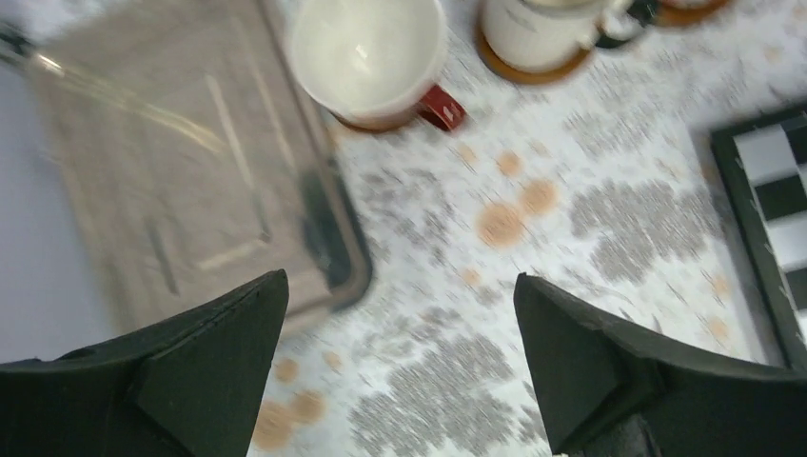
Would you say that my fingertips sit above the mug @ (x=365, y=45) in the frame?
No.
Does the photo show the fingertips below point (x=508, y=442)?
No.
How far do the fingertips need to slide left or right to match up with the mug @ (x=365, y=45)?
3.2 cm left, approximately.
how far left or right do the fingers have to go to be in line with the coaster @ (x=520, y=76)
From here, 10.0 cm right.
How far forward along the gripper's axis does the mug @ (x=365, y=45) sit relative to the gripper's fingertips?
26.5 cm in the pointing direction.
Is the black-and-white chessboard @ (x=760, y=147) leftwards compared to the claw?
No.
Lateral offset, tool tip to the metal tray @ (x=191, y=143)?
Estimate: 20.4 cm left.
